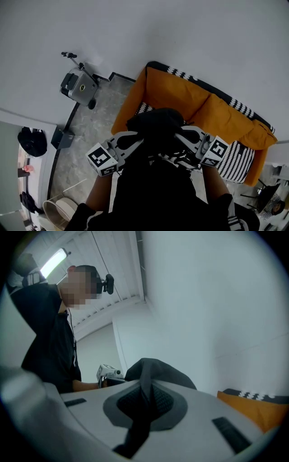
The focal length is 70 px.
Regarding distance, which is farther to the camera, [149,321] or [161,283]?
[149,321]

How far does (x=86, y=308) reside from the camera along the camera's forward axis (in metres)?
1.311

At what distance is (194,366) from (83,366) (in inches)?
99.31

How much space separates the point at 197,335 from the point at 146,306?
1454 millimetres

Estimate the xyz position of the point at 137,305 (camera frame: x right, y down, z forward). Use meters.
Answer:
(-0.214, -1.066, 1.621)

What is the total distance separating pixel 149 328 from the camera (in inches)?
55.77

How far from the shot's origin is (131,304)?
5.323ft

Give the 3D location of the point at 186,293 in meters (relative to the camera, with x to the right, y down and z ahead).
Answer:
(0.371, -0.484, 0.475)

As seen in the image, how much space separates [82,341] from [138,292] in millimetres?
2237

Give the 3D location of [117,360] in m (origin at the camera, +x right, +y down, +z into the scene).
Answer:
(-0.651, 0.339, 1.473)

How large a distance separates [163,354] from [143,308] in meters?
1.213

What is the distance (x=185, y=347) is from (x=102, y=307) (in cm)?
211.9

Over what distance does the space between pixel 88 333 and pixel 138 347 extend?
1740 millimetres

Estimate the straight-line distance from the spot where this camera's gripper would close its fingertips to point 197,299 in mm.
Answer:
660

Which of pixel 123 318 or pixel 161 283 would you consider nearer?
pixel 161 283

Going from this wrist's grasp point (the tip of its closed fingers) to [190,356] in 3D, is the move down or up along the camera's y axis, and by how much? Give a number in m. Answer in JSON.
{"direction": "down", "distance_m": 0.069}

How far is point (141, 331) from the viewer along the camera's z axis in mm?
1413

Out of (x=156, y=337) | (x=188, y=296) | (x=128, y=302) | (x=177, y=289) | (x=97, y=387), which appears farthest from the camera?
(x=128, y=302)

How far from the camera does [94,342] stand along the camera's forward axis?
5.431 feet

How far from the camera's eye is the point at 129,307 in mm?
1616

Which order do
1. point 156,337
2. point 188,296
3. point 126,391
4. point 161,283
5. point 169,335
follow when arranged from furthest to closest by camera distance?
point 156,337 > point 169,335 > point 161,283 > point 188,296 > point 126,391

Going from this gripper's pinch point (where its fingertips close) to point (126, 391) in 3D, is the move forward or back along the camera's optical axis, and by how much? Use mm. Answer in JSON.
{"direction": "back", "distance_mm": 37}

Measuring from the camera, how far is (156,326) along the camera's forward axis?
1420 mm

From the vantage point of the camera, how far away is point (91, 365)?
4.899ft

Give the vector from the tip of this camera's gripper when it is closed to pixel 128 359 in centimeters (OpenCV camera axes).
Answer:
(-32.6, 20.8, 117.6)

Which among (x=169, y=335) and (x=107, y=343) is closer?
(x=169, y=335)

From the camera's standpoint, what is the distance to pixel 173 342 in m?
1.054
